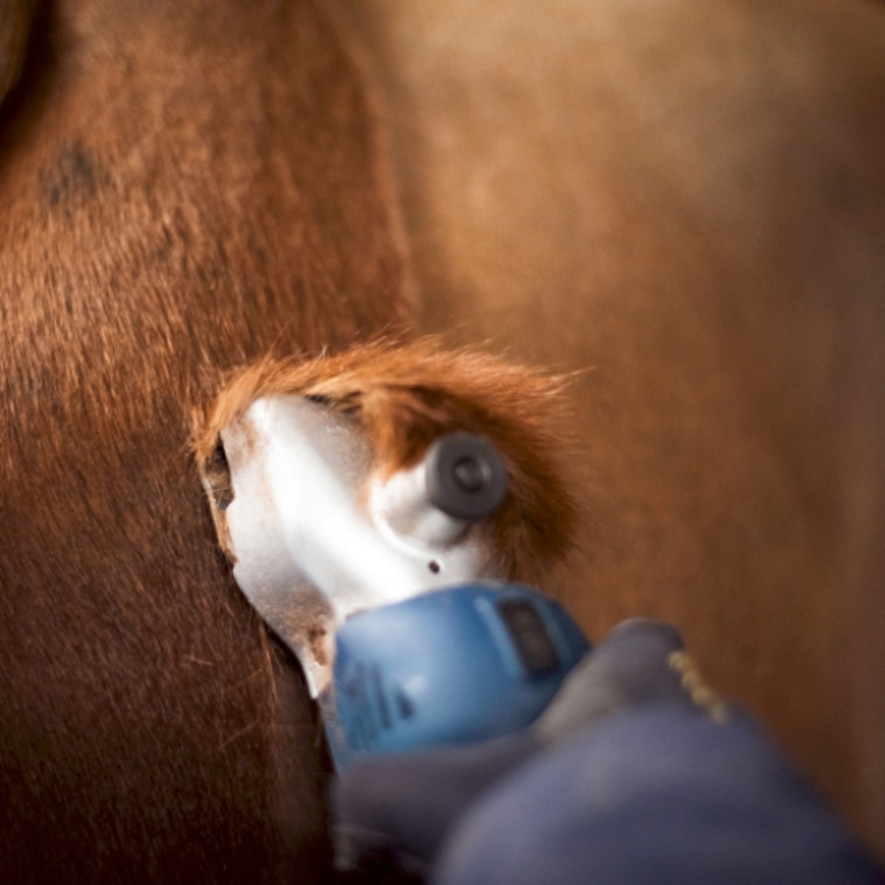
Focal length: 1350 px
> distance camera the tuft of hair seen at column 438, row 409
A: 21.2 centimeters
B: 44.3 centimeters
B
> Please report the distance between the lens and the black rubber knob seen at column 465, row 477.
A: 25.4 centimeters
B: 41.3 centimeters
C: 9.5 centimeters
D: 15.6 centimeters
B
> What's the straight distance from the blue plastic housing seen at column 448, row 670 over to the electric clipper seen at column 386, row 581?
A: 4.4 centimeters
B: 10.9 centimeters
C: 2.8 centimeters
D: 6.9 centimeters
A
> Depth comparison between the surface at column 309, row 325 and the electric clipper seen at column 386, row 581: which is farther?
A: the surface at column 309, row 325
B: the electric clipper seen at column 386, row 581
A
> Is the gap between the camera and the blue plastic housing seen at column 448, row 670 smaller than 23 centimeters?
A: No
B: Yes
A
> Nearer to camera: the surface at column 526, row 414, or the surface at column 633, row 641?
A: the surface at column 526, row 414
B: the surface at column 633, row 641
B
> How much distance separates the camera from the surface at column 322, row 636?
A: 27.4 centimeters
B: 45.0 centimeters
B
